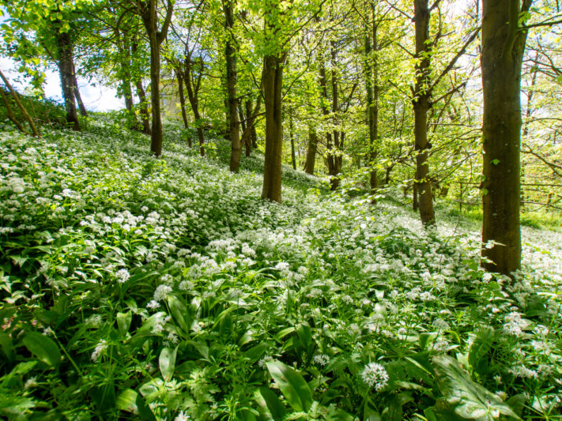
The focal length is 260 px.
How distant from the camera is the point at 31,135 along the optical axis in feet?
24.3

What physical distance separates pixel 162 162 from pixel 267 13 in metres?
5.42

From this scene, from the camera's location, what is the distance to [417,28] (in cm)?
691

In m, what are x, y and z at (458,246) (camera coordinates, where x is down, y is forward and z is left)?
(0.67, 5.05, -3.34)

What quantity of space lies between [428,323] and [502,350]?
63cm

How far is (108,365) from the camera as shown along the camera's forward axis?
1.69m

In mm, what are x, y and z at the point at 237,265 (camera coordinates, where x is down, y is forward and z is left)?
(805, 3722, 642)

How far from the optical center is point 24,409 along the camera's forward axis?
4.41 feet

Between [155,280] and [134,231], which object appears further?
[134,231]

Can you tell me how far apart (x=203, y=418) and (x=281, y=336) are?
879mm

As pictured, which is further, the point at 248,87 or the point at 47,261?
the point at 248,87

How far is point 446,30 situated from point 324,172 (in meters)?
26.8

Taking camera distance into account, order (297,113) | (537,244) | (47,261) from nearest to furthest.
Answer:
(47,261) → (537,244) → (297,113)

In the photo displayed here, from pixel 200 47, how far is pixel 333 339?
1632 cm

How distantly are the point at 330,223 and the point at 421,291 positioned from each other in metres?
2.37

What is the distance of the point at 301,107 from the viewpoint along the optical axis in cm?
1405

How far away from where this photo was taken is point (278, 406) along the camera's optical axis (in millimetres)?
1669

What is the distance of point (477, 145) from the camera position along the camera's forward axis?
393 cm

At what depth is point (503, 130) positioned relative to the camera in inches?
144

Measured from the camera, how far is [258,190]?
9594 millimetres

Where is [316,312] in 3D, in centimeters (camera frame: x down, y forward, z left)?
(102, 259, -35)

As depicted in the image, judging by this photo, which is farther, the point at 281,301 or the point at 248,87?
the point at 248,87

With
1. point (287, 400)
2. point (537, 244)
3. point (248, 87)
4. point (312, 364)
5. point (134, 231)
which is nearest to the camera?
point (287, 400)
